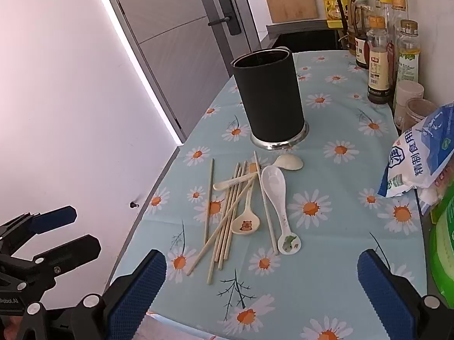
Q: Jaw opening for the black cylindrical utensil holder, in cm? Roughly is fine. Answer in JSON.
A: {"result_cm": 10}
